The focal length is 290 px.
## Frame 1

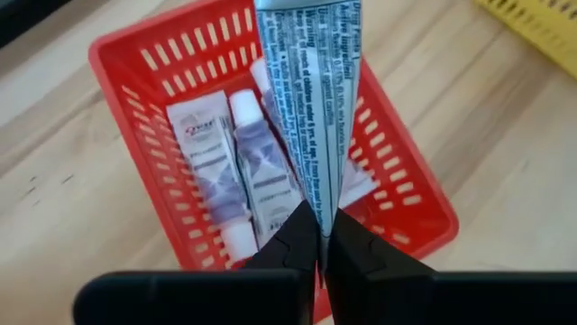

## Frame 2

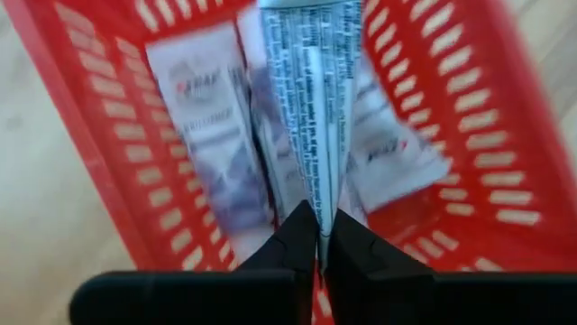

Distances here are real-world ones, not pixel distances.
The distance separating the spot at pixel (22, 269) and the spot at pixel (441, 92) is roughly 17.9 centimetres.
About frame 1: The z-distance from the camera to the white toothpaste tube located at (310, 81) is 7.4 centimetres.
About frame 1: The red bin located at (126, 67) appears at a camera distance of 14.1 centimetres.
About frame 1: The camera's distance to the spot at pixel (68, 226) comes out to 16.5 centimetres.
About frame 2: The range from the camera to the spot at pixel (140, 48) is 11.0 centimetres.
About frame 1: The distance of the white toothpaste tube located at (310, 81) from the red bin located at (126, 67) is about 11.1 centimetres.
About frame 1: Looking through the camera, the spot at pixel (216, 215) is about 15.4 centimetres away.
